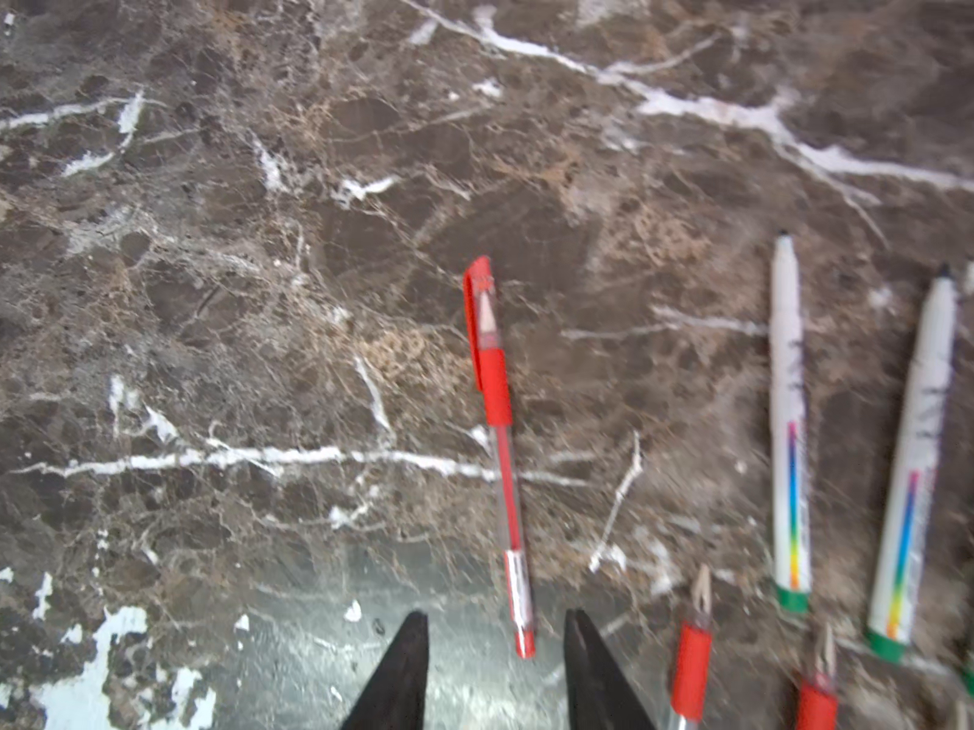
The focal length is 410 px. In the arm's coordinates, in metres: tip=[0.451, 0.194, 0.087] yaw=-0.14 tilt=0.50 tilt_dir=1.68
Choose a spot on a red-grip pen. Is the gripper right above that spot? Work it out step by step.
Red-grip pen: pixel (690, 680)
Going straight down, the gripper lands at: (512, 500)
Error right in the picture: about 0.066 m
Error up in the picture: about -0.058 m
Picture right, in the arm's axes = (cos(yaw), sin(yaw)) = (cos(-0.14), sin(-0.14)) = (0.990, -0.140)
Picture up, in the arm's axes = (-sin(yaw), cos(yaw)) = (0.140, 0.990)
Move = error right * picture right + error up * picture up = 0.066 * (0.990, -0.140) + (-0.058) * (0.140, 0.990) = (0.057, -0.067) m
Target = tip + move = (0.451, 0.194) + (0.057, -0.067) = (0.508, 0.127) m
Length of the move = sqrt(0.057^2 + (-0.067)^2) = 0.088 m
Lined up (within 0.02 m)? 0.088 >= 0.02, so no
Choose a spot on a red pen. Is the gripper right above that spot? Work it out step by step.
Red pen: pixel (479, 277)
Going straight down, the gripper lands at: (512, 500)
Error right in the picture: about -0.014 m
Error up in the picture: about 0.085 m
Picture right, in the arm's axes = (cos(yaw), sin(yaw)) = (cos(-0.14), sin(-0.14)) = (0.990, -0.140)
Picture up, in the arm's axes = (-sin(yaw), cos(yaw)) = (0.140, 0.990)
Move = error right * picture right + error up * picture up = -0.014 * (0.990, -0.140) + 0.085 * (0.140, 0.990) = (-0.002, 0.086) m
Target = tip + move = (0.451, 0.194) + (-0.002, 0.086) = (0.449, 0.280) m
Length of the move = sqrt((-0.002)^2 + 0.086^2) = 0.086 m
Lined up (within 0.02 m)? 0.086 >= 0.02, so no
